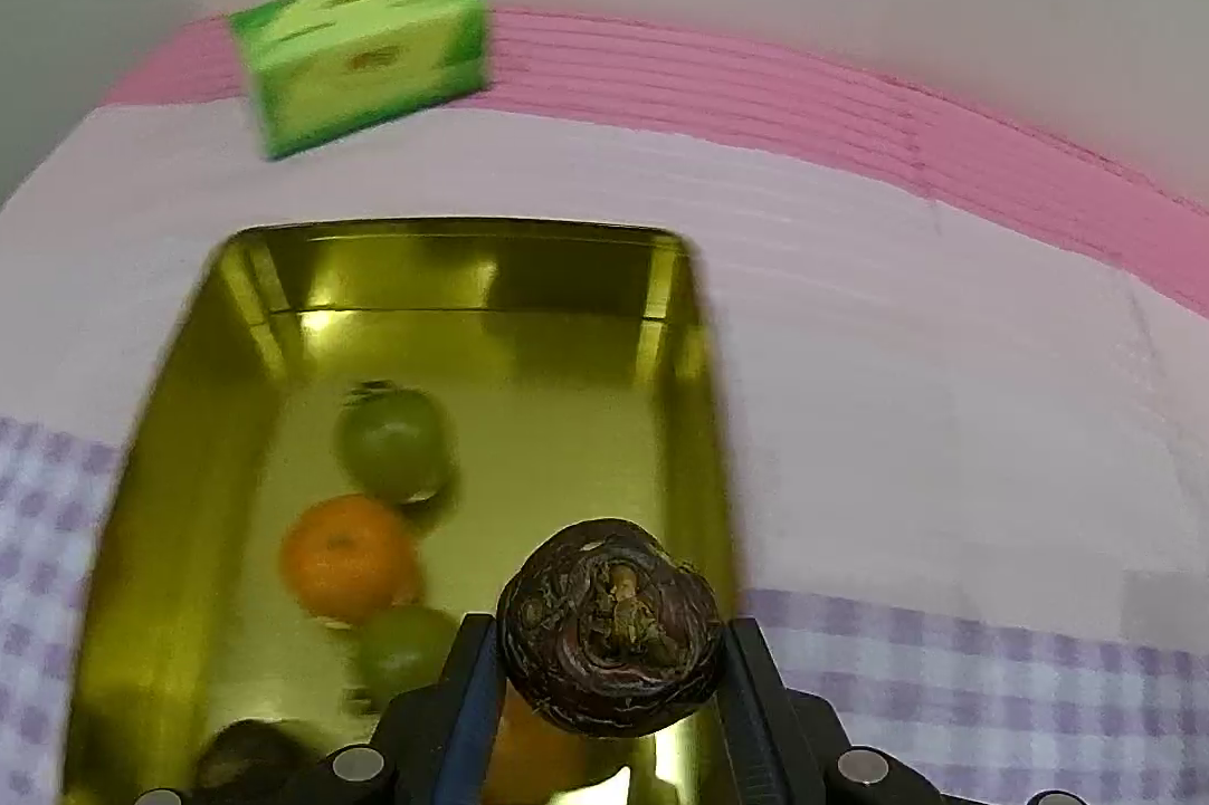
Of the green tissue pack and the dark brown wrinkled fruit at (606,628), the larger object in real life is the green tissue pack.
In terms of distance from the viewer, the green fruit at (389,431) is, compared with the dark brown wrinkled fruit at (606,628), farther.
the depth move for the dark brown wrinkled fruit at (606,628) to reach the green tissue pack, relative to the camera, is farther
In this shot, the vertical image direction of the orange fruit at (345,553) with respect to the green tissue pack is down.
